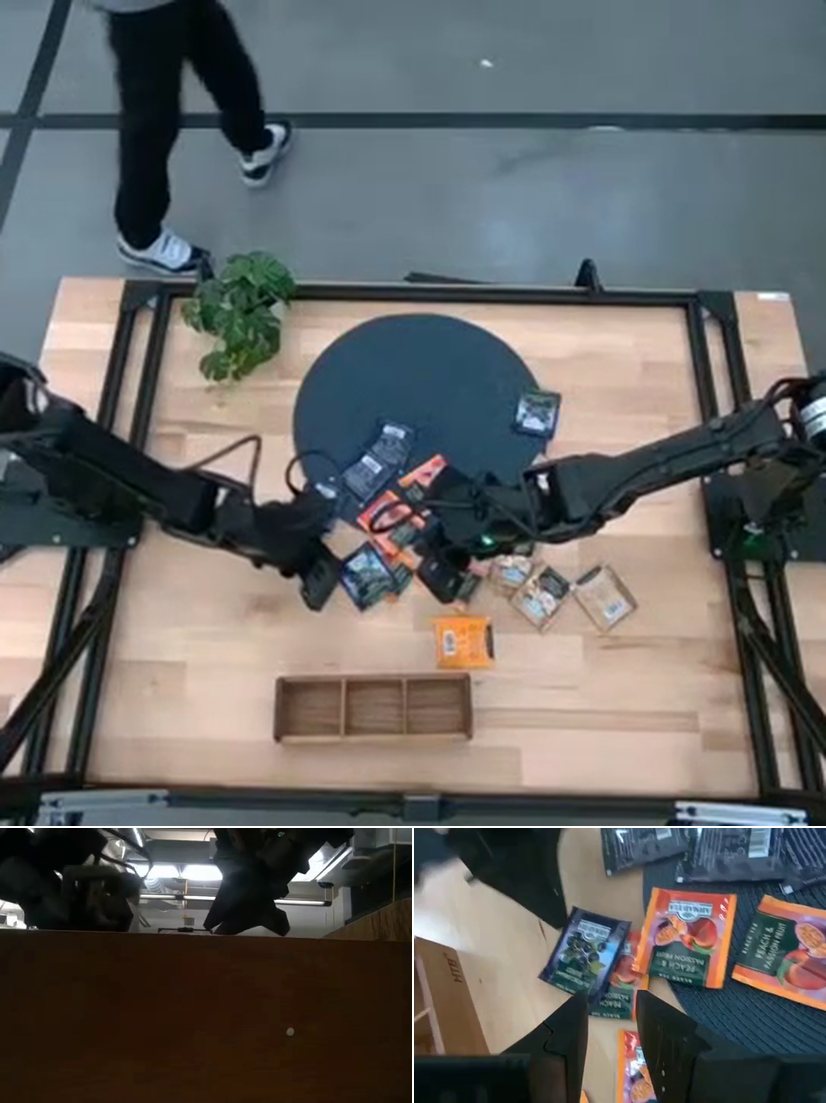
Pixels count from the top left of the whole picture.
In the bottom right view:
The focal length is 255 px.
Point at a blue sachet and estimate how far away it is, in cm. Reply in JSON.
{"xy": [589, 954], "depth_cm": 22.2}
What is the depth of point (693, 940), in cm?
19.7
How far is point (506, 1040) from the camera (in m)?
0.243
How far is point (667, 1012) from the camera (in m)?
0.084
